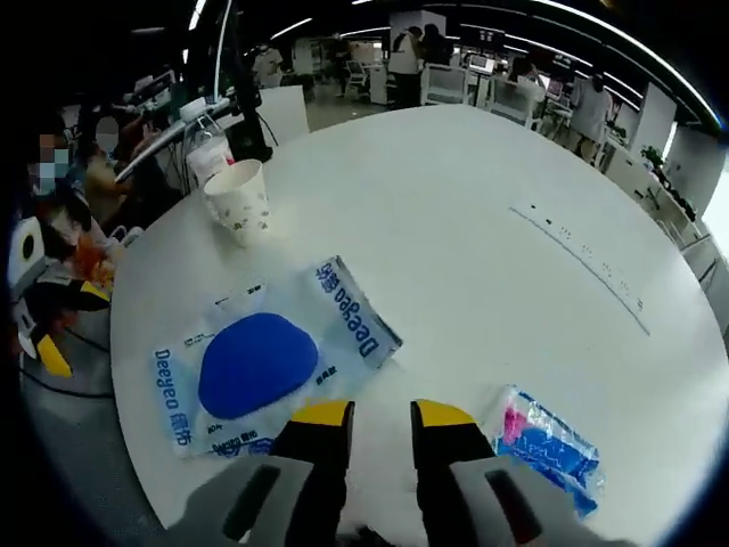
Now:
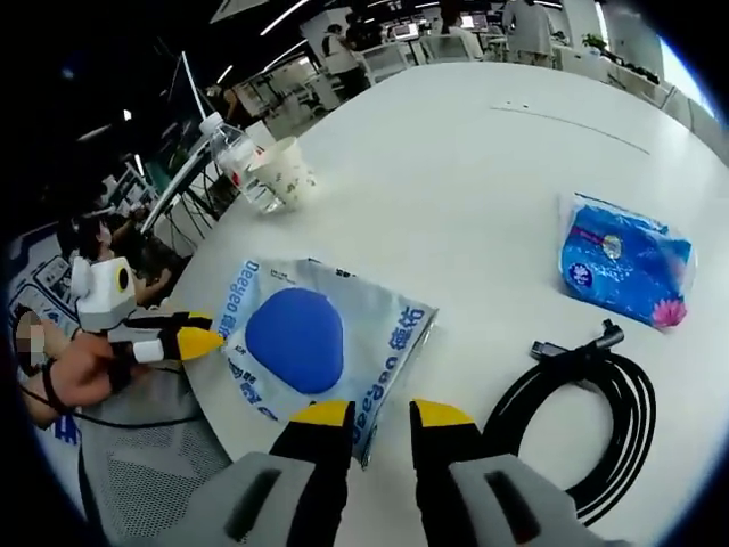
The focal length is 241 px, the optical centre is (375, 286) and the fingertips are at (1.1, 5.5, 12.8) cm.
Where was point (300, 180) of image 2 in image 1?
[249, 221]
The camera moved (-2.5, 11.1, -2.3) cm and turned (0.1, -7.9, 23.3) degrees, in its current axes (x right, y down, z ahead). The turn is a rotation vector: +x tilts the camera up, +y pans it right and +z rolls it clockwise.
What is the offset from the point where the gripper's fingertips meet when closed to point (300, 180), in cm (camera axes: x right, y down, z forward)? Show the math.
Same point in image 1: (249, 221)
Lens distortion: too large to triangulate
Estimated depth ≈ 25.9 cm
Right of the camera ≈ -9.1 cm
Down from the camera ≈ -12.7 cm
Offset = (right, down, depth) - fingertips = (-9.1, -12.7, 25.9) - (1.1, 5.5, 12.8) = (-10.2, -18.2, 13.1) cm
If I closed now, would that point be between the fingertips? no
